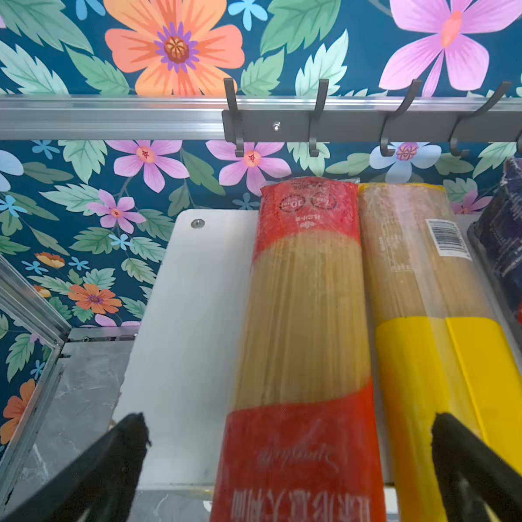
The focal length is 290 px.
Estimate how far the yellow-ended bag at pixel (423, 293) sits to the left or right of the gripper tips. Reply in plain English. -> I'd say 3.4 inches to the right.
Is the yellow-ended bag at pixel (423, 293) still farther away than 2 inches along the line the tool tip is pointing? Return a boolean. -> true
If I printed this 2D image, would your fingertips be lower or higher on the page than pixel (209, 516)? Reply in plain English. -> In the 2D image, the fingertips appear higher than pixel (209, 516).
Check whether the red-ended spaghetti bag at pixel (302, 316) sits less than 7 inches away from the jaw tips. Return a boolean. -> true
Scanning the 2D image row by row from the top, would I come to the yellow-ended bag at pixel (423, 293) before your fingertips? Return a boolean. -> True.
